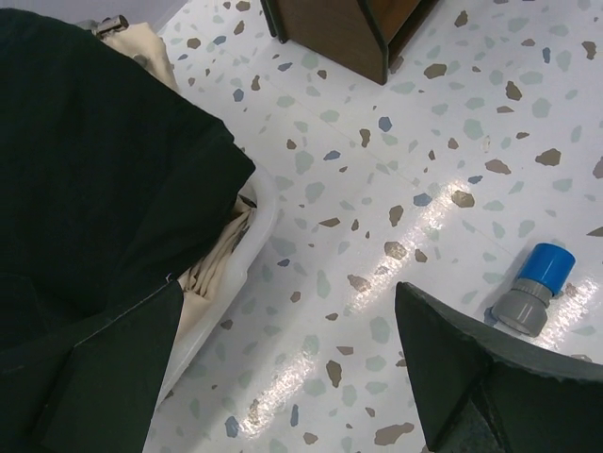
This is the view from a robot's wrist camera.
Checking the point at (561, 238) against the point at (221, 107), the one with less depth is the point at (561, 238).
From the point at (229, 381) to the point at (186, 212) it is 17.8 centimeters.
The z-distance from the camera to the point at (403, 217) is 31.4 centimeters.
